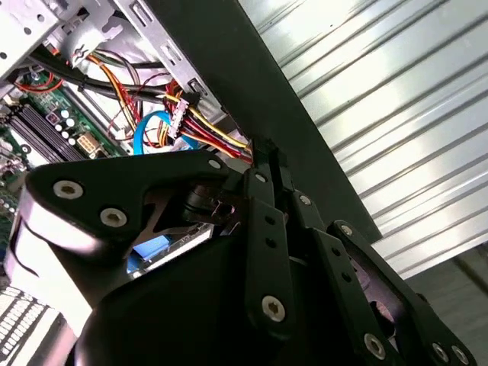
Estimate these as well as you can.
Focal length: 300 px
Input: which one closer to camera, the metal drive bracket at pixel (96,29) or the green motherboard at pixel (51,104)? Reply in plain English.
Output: That's the metal drive bracket.
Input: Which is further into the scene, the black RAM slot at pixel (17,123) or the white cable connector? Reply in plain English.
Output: Farther: the black RAM slot
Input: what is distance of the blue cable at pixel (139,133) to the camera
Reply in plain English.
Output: About 189 millimetres.
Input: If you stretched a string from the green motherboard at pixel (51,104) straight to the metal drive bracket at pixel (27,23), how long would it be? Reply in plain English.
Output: ~186 millimetres
